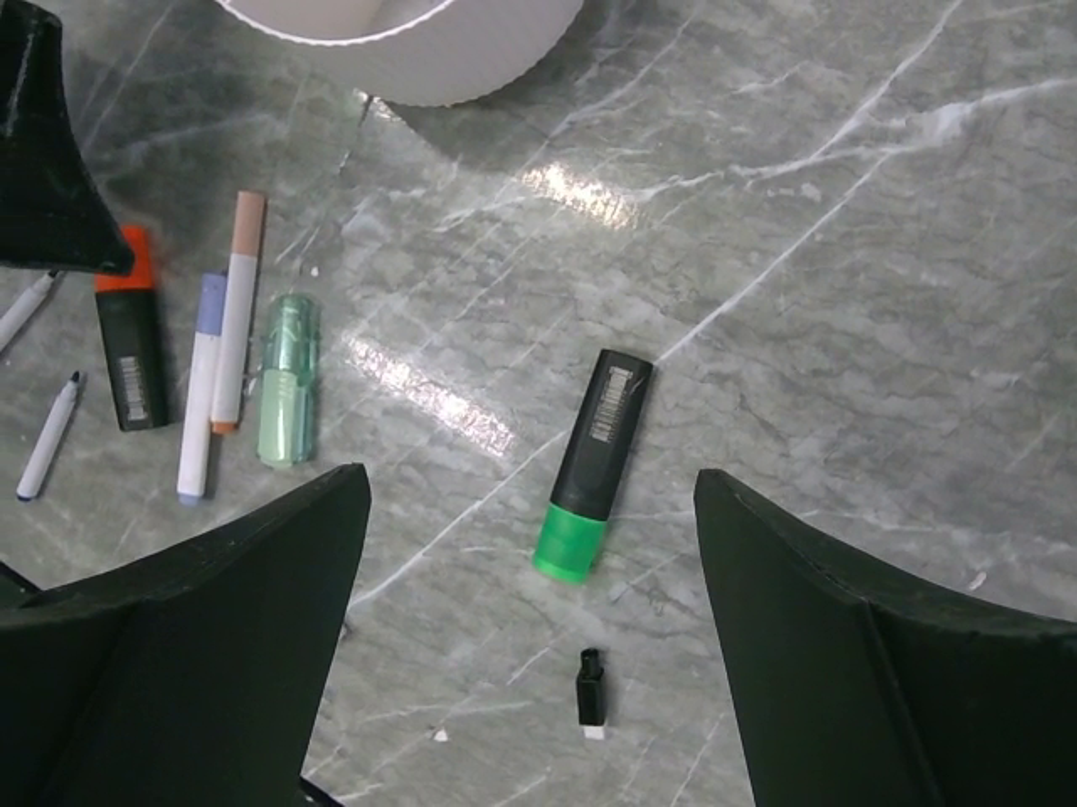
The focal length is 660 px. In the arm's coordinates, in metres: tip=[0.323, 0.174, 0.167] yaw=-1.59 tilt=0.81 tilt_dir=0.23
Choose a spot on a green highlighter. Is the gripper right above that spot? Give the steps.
Green highlighter: at (596, 454)
Where the gripper would land: (623, 412)
Offset right in the image ≈ -0.011 m
Offset up in the image ≈ -0.018 m
Image right, in the arm's axes = (cos(yaw), sin(yaw)) = (cos(-1.59), sin(-1.59)) = (-0.019, -1.000)
Image up, in the arm's axes = (-sin(yaw), cos(yaw)) = (1.000, -0.019)
Move = offset right * image right + offset up * image up = -0.011 * (-0.019, -1.000) + (-0.018) * (1.000, -0.019) = (-0.018, 0.011) m
New position = tip + move = (0.323, 0.174) + (-0.018, 0.011) = (0.305, 0.185) m
Distance to move = sqrt((-0.018)^2 + 0.011^2) = 0.021 m
Lined up (within 0.02 m)? 0.021 >= 0.02, so no
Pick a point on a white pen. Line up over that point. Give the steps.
White pen: at (61, 411)
Where the gripper would land: (623, 412)
Offset right in the image ≈ -0.317 m
Offset up in the image ≈ -0.009 m
Image right, in the arm's axes = (cos(yaw), sin(yaw)) = (cos(-1.59), sin(-1.59)) = (-0.019, -1.000)
Image up, in the arm's axes = (-sin(yaw), cos(yaw)) = (1.000, -0.019)
Move = offset right * image right + offset up * image up = -0.317 * (-0.019, -1.000) + (-0.009) * (1.000, -0.019) = (-0.003, 0.317) m
New position = tip + move = (0.323, 0.174) + (-0.003, 0.317) = (0.320, 0.491) m
Distance to move = sqrt((-0.003)^2 + 0.317^2) = 0.317 m
Lined up already (within 0.02 m)? 0.317 >= 0.02, so no
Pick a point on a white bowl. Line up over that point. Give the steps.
White bowl: at (409, 51)
Where the gripper would land: (623, 412)
Offset right in the image ≈ -0.061 m
Offset up in the image ≈ 0.128 m
Image right, in the arm's axes = (cos(yaw), sin(yaw)) = (cos(-1.59), sin(-1.59)) = (-0.019, -1.000)
Image up, in the arm's axes = (-sin(yaw), cos(yaw)) = (1.000, -0.019)
Move = offset right * image right + offset up * image up = -0.061 * (-0.019, -1.000) + 0.128 * (1.000, -0.019) = (0.129, 0.059) m
New position = tip + move = (0.323, 0.174) + (0.129, 0.059) = (0.452, 0.233) m
Distance to move = sqrt(0.129^2 + 0.059^2) = 0.142 m
Lined up already (within 0.02 m)? 0.142 >= 0.02, so no
